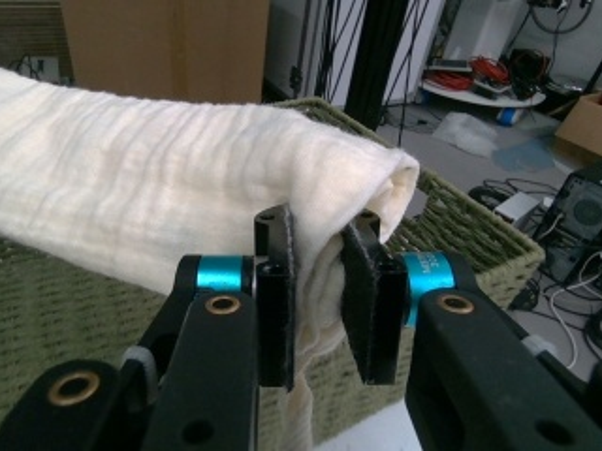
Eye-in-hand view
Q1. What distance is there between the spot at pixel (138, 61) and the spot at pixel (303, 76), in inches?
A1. 30.4 in

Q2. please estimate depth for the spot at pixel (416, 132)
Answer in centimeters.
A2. 226.7 cm

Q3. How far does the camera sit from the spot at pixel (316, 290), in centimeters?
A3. 10.2 cm

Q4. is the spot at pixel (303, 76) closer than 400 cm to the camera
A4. yes

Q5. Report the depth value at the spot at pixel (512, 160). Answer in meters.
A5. 2.160 m

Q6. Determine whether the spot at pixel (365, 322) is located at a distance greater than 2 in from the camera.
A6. yes

